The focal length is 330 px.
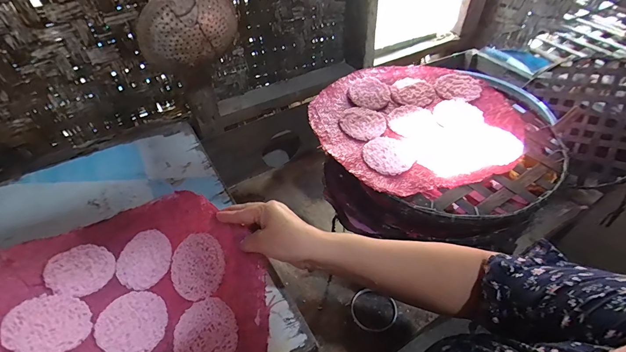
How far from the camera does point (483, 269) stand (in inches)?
13.34

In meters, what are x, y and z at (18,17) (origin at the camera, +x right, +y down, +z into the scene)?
(-0.528, -0.284, 0.587)

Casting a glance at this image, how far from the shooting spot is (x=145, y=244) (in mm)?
455

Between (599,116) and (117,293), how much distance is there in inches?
40.92

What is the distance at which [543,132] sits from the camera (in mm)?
525

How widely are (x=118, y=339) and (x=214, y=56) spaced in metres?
0.521

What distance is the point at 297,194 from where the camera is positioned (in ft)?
2.855

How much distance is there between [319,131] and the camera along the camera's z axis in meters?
0.526

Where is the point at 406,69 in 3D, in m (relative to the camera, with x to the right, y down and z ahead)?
(0.188, -0.216, 0.660)

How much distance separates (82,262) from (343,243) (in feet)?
1.169

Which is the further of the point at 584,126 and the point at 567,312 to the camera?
the point at 584,126

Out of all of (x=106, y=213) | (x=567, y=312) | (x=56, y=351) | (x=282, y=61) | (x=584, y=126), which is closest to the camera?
(x=567, y=312)

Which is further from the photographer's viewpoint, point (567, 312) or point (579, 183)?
point (579, 183)

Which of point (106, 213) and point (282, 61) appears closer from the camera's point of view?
point (106, 213)

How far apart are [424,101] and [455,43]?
803 mm

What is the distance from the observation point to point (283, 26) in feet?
2.986

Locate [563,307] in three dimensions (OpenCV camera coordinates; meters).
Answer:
(0.197, 0.103, 0.257)

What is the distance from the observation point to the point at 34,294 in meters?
0.389

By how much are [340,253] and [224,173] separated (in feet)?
1.928

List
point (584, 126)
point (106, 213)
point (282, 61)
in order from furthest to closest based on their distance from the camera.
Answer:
1. point (282, 61)
2. point (584, 126)
3. point (106, 213)

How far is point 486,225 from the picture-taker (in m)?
0.437

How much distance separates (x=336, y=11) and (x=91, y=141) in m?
0.726

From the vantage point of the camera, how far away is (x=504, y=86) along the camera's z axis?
930 mm
